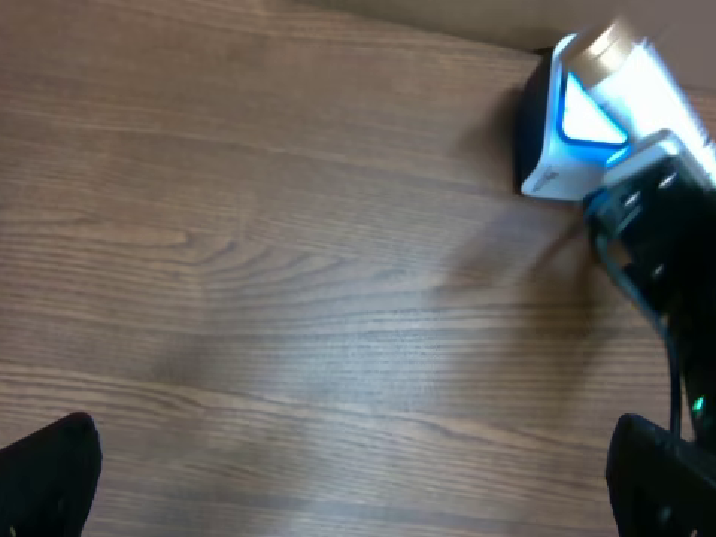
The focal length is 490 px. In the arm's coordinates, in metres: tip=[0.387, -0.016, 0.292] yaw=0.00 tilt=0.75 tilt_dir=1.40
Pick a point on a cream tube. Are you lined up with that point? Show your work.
Cream tube: pixel (610, 58)
Spot straight below the gripper: (283, 415)
Error right in the picture ≈ 0.197 m
Error up in the picture ≈ 0.230 m
Picture right, in the arm's axes = (cos(yaw), sin(yaw)) = (cos(0.00), sin(0.00)) = (1.000, 0.000)
Picture up, in the arm's axes = (-sin(yaw), cos(yaw)) = (0.000, 1.000)
Move = error right × picture right + error up × picture up = 0.197 × (1.000, 0.000) + 0.230 × (0.000, 1.000) = (0.197, 0.230) m
New position = tip + move = (0.387, -0.016) + (0.197, 0.230) = (0.584, 0.214) m
Distance to move = √(0.197² + 0.230²) = 0.303 m
Lined up (within 0.02 m)? 0.303 ≥ 0.02, so no
